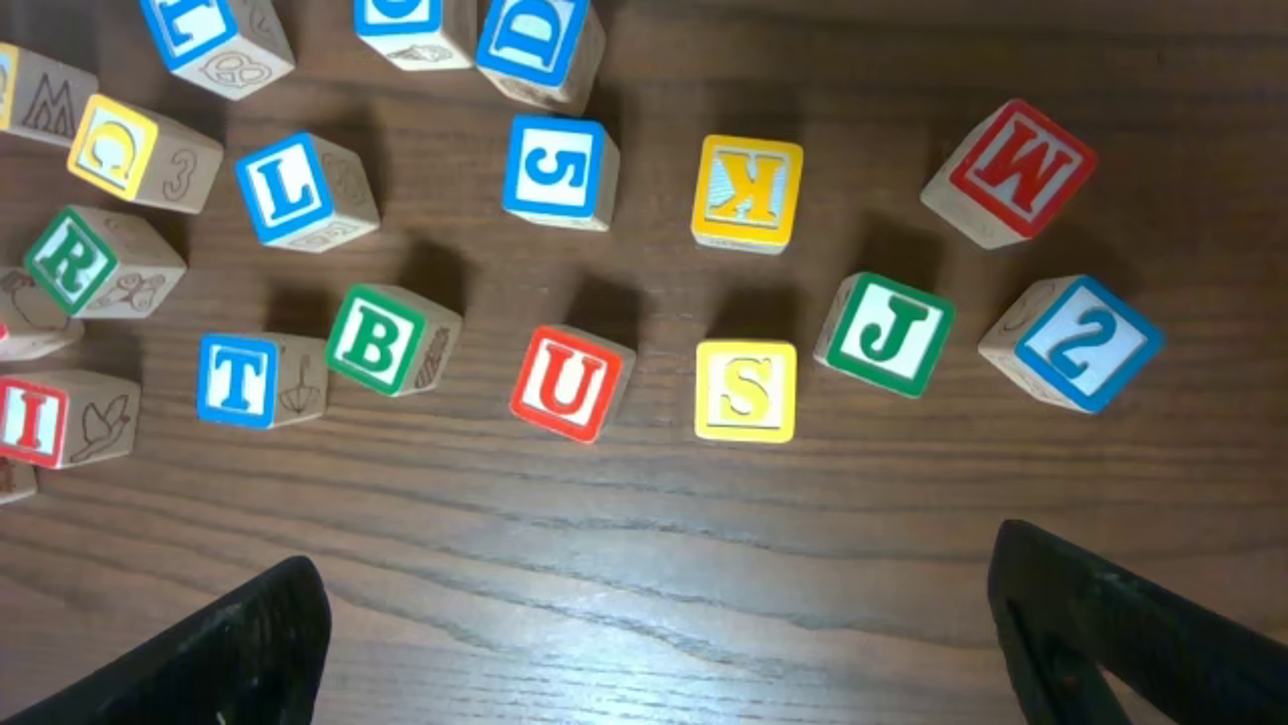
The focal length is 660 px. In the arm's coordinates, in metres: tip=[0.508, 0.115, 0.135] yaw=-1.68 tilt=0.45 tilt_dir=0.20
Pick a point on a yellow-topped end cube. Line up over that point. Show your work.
Yellow-topped end cube: at (745, 403)
Where the gripper would land: (695, 458)
Error right in the picture ≈ 0.018 m
Error up in the picture ≈ 0.022 m
Picture right, in the arm's axes = (cos(yaw), sin(yaw)) = (cos(-1.68), sin(-1.68)) = (-0.109, -0.994)
Picture up, in the arm's axes = (-sin(yaw), cos(yaw)) = (0.994, -0.109)
Move = error right * picture right + error up * picture up = 0.018 * (-0.109, -0.994) + 0.022 * (0.994, -0.109) = (0.020, -0.020) m
Goal = tip + move = (0.508, 0.115) + (0.020, -0.020) = (0.528, 0.095) m
Distance to move = sqrt(0.020^2 + (-0.020)^2) = 0.028 m
Already lined up (within 0.02 m)? 0.028 >= 0.02, so no
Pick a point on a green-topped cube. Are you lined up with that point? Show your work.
Green-topped cube: at (882, 339)
Where the gripper would land: (695, 458)
Error right in the picture ≈ 0.057 m
Error up in the picture ≈ 0.041 m
Picture right, in the arm's axes = (cos(yaw), sin(yaw)) = (cos(-1.68), sin(-1.68)) = (-0.109, -0.994)
Picture up, in the arm's axes = (-sin(yaw), cos(yaw)) = (0.994, -0.109)
Move = error right * picture right + error up * picture up = 0.057 * (-0.109, -0.994) + 0.041 * (0.994, -0.109) = (0.035, -0.061) m
Goal = tip + move = (0.508, 0.115) + (0.035, -0.061) = (0.543, 0.054) m
Distance to move = sqrt(0.035^2 + (-0.061)^2) = 0.070 m
Lined up (within 0.02 m)? 0.070 >= 0.02, so no
